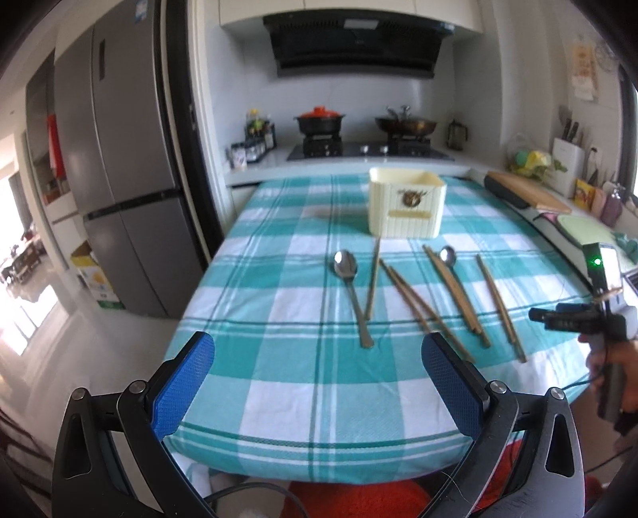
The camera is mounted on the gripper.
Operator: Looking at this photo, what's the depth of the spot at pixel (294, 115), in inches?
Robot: I'd estimate 49.3 inches.
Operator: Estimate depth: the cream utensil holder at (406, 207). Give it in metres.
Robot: Around 0.473 metres.
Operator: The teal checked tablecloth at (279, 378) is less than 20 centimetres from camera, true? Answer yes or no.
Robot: No
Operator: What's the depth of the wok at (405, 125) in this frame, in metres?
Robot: Maybe 0.925 metres.
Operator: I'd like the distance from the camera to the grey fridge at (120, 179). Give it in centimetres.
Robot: The grey fridge at (120, 179) sits about 81.9 centimetres away.
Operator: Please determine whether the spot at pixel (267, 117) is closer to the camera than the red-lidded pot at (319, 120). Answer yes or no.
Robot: No
